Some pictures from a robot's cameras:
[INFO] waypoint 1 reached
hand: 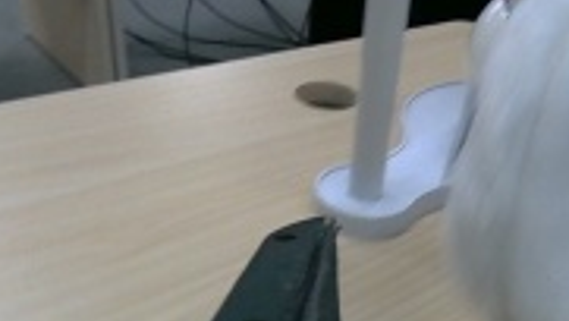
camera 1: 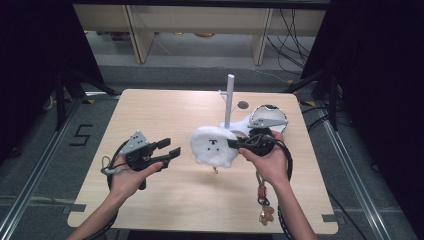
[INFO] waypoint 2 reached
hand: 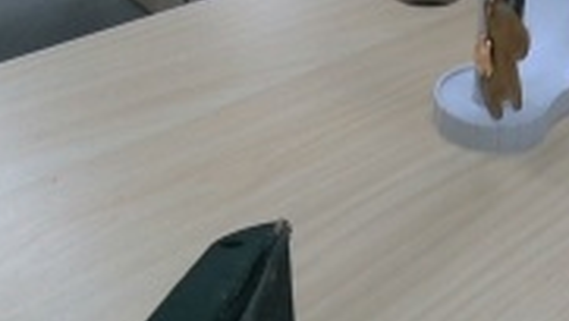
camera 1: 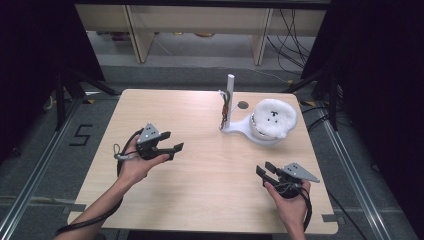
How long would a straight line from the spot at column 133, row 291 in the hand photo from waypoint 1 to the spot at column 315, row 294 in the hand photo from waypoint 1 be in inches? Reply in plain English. From the spot at column 133, row 291 in the hand photo from waypoint 1 to the spot at column 315, row 294 in the hand photo from waypoint 1 it is 10.4in.
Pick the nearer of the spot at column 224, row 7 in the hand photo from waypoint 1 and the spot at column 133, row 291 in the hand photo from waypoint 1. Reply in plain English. Of the spot at column 224, row 7 in the hand photo from waypoint 1 and the spot at column 133, row 291 in the hand photo from waypoint 1, the lower depth value goes to the spot at column 133, row 291 in the hand photo from waypoint 1.
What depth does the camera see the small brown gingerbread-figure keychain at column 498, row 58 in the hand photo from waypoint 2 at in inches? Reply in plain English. In camera coordinates, the small brown gingerbread-figure keychain at column 498, row 58 in the hand photo from waypoint 2 has a depth of 11.7in.
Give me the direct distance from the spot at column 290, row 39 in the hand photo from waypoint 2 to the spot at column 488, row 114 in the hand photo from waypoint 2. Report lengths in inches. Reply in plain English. Straight-line distance, the spot at column 290, row 39 in the hand photo from waypoint 2 to the spot at column 488, row 114 in the hand photo from waypoint 2: 5.8in.
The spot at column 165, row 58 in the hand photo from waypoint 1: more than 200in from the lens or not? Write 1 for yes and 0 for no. 0
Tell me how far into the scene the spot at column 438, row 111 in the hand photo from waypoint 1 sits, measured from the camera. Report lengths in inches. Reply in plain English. Along the camera's viewing axis, the spot at column 438, row 111 in the hand photo from waypoint 1 is 19.1in out.
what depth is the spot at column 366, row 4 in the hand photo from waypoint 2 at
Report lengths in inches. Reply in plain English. The distance between the lens and the spot at column 366, row 4 in the hand photo from waypoint 2 is 17.7in.
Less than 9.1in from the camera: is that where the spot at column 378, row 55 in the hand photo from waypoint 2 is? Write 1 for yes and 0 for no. 0
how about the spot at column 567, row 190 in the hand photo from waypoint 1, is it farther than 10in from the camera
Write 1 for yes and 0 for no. 0
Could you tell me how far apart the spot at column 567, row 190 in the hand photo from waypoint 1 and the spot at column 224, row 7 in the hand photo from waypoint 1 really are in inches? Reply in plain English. A straight line from the spot at column 567, row 190 in the hand photo from waypoint 1 to the spot at column 224, row 7 in the hand photo from waypoint 1 would be 89.2in long.
